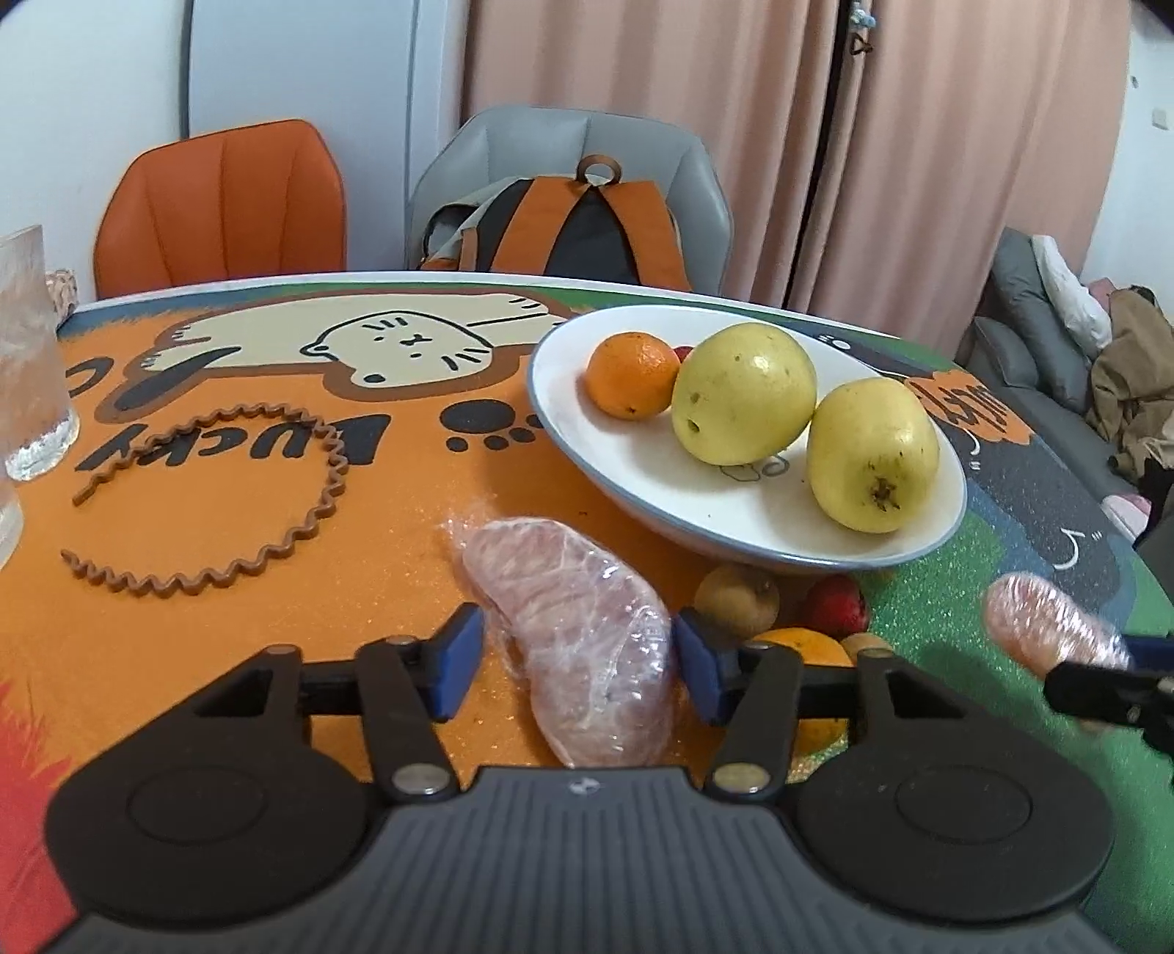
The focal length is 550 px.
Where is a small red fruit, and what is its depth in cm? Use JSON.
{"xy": [833, 607], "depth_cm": 16.4}
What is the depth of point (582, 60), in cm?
108.6
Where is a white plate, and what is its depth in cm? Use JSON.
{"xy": [760, 514], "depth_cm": 22.0}
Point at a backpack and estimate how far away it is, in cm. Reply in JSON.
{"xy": [585, 227], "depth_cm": 65.3}
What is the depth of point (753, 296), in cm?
151.8
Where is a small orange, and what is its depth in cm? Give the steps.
Location: (629, 379)
Opposite edges: (619, 418), (642, 332)
Size in the image = √((642 - 619)² + (418 - 332)²) = 89 px
Physical size ≈ 4.2 cm
Depth = focal length · physical size / size in the image = 550 · 4.2 / 89 = 26.0 cm
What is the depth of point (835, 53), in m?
1.022
